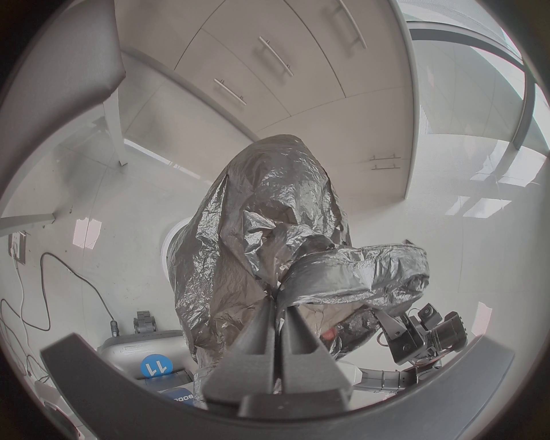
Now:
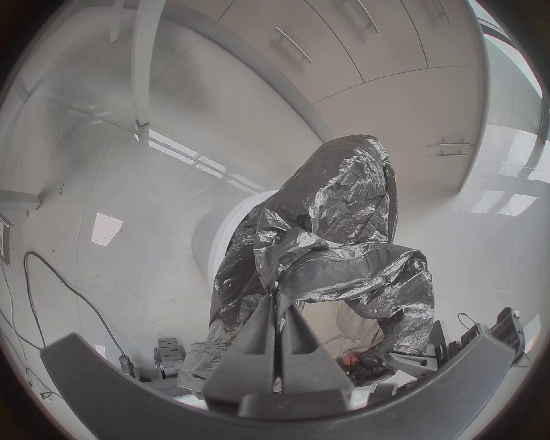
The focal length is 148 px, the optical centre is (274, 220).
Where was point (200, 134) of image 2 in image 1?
[164, 168]
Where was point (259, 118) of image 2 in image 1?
[211, 148]
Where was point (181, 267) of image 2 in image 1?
[153, 260]
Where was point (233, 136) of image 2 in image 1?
[189, 166]
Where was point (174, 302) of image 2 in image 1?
[148, 284]
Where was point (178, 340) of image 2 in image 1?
[151, 312]
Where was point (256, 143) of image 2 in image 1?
[207, 170]
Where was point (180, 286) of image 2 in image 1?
[152, 273]
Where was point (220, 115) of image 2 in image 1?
[179, 151]
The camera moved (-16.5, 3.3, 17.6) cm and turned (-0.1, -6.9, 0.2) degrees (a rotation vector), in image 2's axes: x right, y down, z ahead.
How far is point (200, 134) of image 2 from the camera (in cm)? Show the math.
In image 1: (164, 168)
Lens distortion: too large to triangulate
Depth by eye ≈ 34.1 cm
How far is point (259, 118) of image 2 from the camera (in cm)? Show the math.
In image 1: (211, 148)
Lens distortion: too large to triangulate
Depth by eye ≈ 46.4 cm
